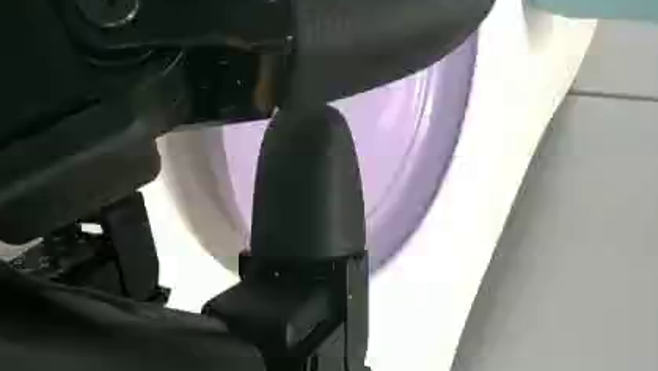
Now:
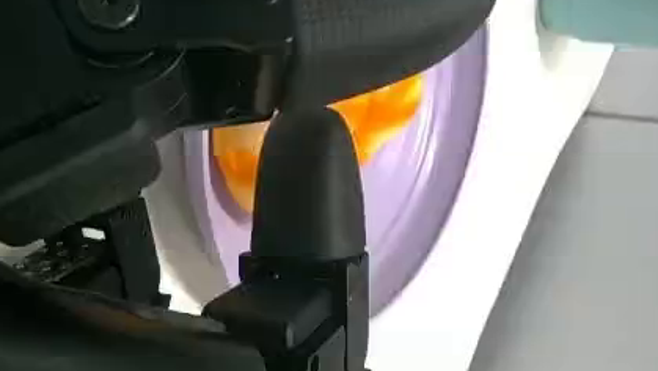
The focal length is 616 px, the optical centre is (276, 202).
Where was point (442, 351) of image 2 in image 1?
[434, 324]
